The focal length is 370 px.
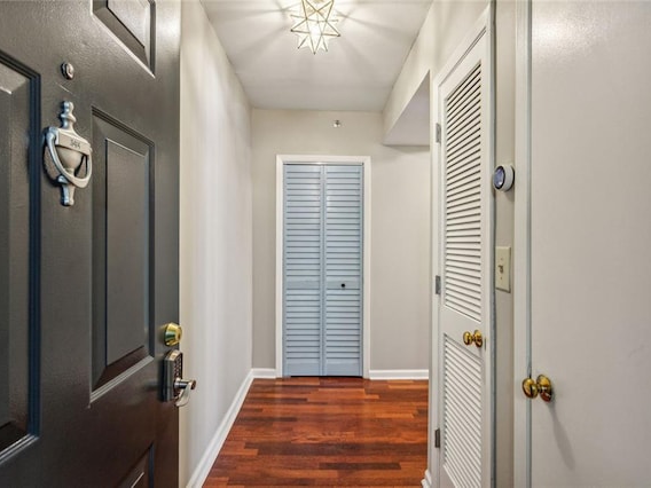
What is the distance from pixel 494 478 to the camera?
1.23 metres

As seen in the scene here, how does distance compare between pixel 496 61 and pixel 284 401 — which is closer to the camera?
pixel 496 61

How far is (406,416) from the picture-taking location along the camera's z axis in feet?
9.01

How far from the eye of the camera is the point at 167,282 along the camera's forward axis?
0.87 m

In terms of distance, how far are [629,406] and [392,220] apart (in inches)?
115

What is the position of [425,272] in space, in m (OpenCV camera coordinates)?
(0.95, 0.27, 3.52)

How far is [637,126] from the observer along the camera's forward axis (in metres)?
0.64

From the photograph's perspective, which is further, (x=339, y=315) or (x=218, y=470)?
(x=339, y=315)

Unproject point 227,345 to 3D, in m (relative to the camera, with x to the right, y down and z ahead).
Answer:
(-0.67, 0.70, 2.57)

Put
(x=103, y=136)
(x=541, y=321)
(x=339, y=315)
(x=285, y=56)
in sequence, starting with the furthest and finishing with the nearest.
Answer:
(x=339, y=315) → (x=285, y=56) → (x=541, y=321) → (x=103, y=136)

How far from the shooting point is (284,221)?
3.54 metres

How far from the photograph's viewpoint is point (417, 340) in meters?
3.54

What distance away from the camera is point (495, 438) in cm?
122

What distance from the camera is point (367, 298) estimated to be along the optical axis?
3.52 m

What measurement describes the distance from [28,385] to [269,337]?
3189 mm

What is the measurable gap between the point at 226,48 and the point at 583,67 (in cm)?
221

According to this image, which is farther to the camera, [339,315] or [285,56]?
[339,315]

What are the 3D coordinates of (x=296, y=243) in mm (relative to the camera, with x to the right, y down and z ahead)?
(-278, -5, 3560)

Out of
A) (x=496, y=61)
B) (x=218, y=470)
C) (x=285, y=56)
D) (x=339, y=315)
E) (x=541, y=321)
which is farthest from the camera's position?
(x=339, y=315)

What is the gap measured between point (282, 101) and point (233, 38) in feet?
3.38

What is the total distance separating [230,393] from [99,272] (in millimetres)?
2321

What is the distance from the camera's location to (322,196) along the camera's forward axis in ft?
11.6

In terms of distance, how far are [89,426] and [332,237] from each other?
3.04 meters
